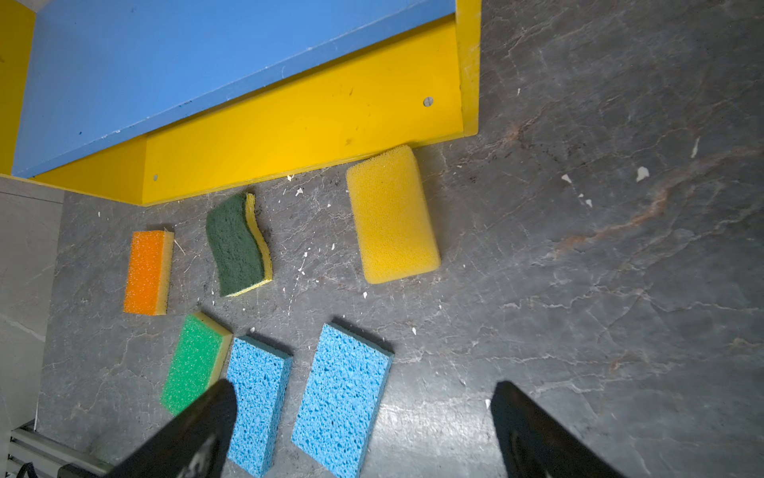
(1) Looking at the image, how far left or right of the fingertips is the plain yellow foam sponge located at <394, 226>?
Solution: right: 2.2 cm
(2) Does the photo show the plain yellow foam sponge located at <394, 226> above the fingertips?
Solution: yes
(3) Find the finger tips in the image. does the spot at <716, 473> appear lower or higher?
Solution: lower
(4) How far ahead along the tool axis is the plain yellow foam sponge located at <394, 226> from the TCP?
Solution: 16.4 cm
